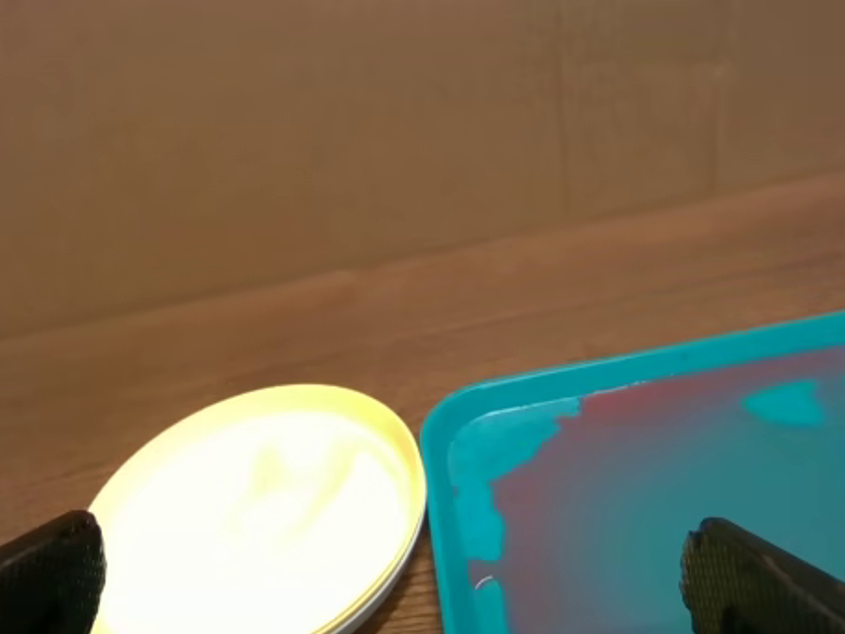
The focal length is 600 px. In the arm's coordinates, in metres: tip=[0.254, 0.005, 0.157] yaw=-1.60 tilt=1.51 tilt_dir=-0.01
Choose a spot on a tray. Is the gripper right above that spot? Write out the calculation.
Tray: pixel (797, 429)
Where the gripper would land: below the picture
Gap right in the picture ≈ 0.180 m
Gap up in the picture ≈ 0.175 m
Picture right, in the arm's axes = (cos(yaw), sin(yaw)) = (cos(-1.60), sin(-1.60)) = (-0.029, -1.000)
Picture up, in the arm's axes = (-sin(yaw), cos(yaw)) = (1.000, -0.029)
Move = gap right * picture right + gap up * picture up = 0.180 * (-0.029, -1.000) + 0.175 * (1.000, -0.029) = (0.170, -0.185) m
New position = tip + move = (0.254, 0.005) + (0.170, -0.185) = (0.424, -0.180) m
Length of the move = sqrt(0.170^2 + (-0.185)^2) = 0.251 m
Lined up (within 0.02 m)? 0.251 >= 0.02, so no
